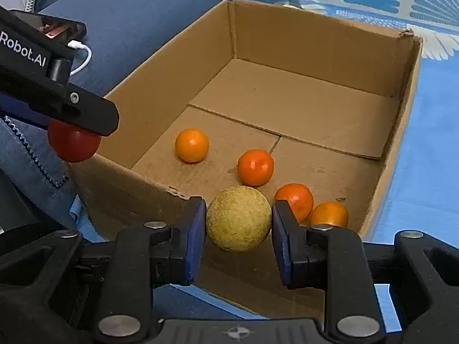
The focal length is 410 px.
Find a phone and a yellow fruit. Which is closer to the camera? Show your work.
Phone: pixel (70, 33), depth ≈ 44.4 cm
Yellow fruit: pixel (239, 212), depth ≈ 12.9 cm
Comparison: 12.9 < 44.4
Closer to the camera: yellow fruit
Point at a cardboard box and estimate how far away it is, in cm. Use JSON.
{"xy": [314, 90], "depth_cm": 56.5}
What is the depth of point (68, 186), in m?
0.44
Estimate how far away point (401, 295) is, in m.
0.08
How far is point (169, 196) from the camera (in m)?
0.31
